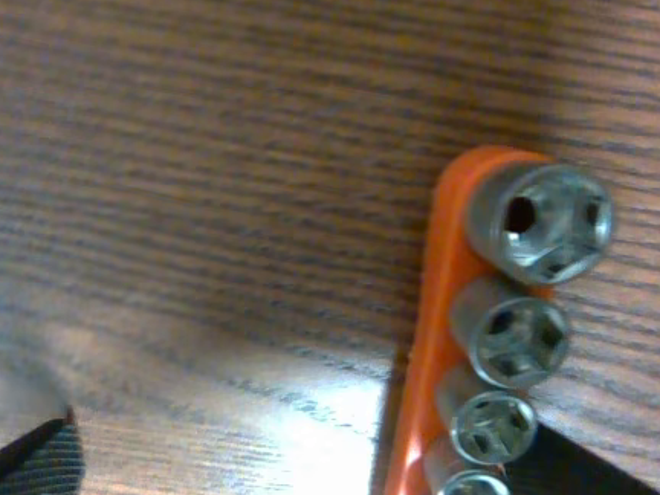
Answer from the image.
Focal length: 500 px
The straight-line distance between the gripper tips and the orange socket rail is 0.047 metres.
